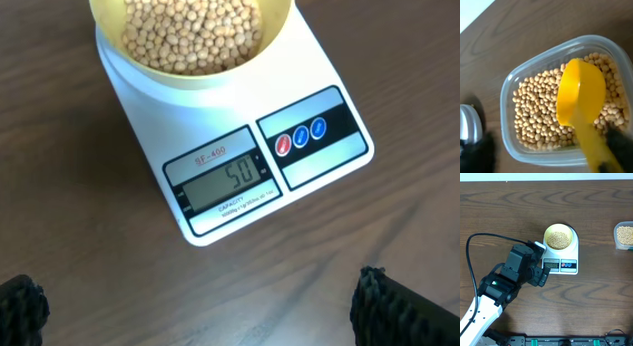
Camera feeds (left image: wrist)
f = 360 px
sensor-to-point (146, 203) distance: 25.7 cm.
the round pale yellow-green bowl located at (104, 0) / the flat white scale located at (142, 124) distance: 8.0 cm.
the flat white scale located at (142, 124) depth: 24.6 cm.
